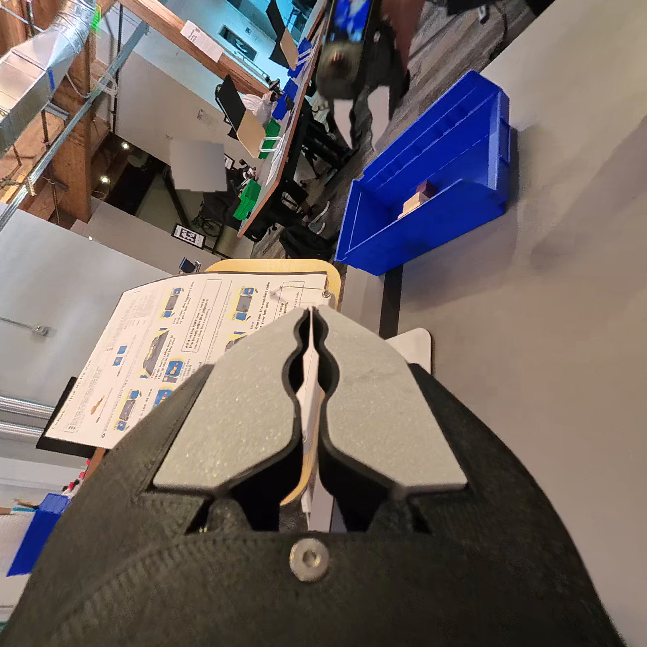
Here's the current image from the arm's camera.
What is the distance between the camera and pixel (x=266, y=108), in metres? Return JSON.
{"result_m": 3.134}

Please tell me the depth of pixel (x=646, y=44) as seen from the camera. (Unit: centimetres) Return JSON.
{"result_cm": 39.7}

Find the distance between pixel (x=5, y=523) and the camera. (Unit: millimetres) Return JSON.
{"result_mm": 1036}

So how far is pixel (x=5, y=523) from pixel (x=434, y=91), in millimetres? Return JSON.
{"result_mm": 3226}

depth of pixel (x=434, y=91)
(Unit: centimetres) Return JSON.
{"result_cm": 233.1}

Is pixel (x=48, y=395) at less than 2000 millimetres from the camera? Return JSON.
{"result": false}

